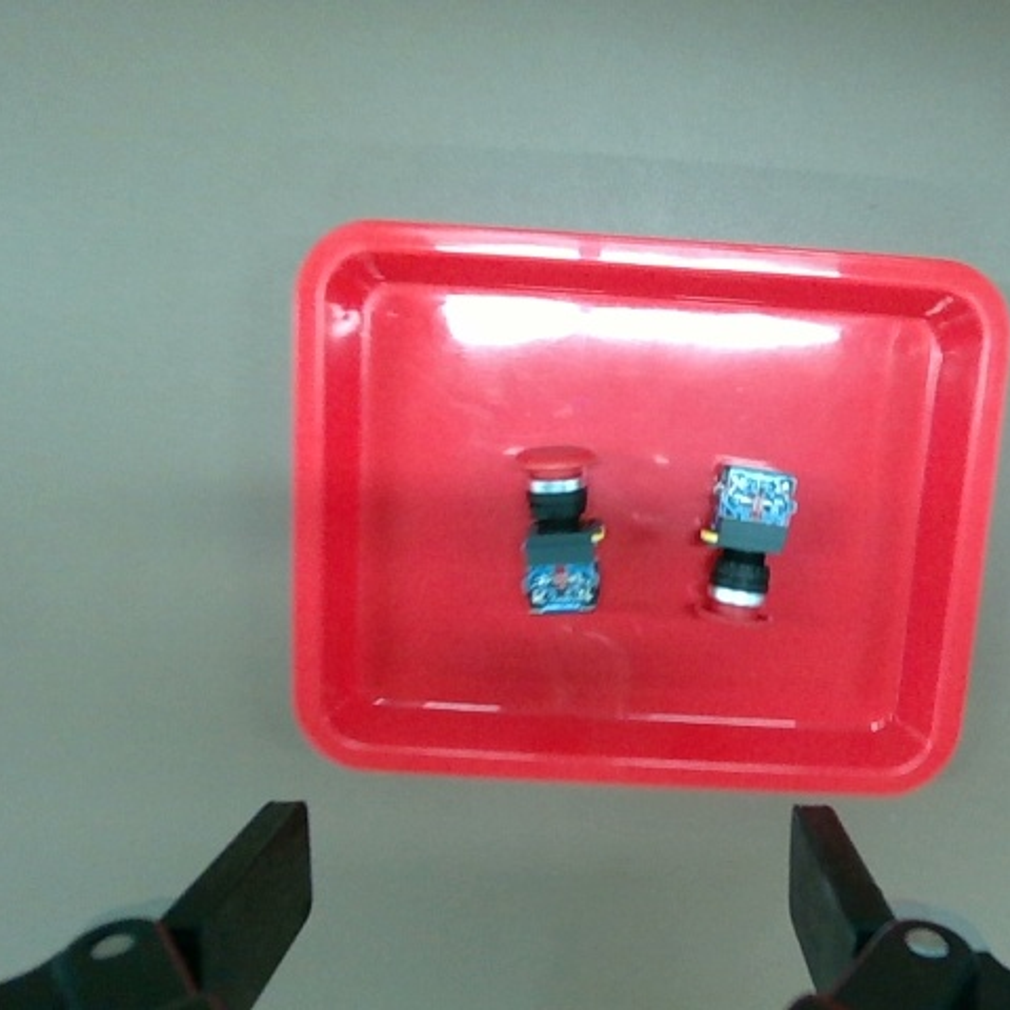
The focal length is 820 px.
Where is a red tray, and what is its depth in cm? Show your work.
Pixel: (409, 632)
Opposite edges: (294, 490), (985, 537)
Apparent size = √((985 - 294)² + (537 - 490)²) = 693 px
Real size ≈ 32.8 cm
Depth = focal length × real size / apparent size = 820 × 32.8 / 693 = 38.8 cm
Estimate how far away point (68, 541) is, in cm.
40.8
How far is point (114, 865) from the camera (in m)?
0.436
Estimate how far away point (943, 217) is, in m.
0.392
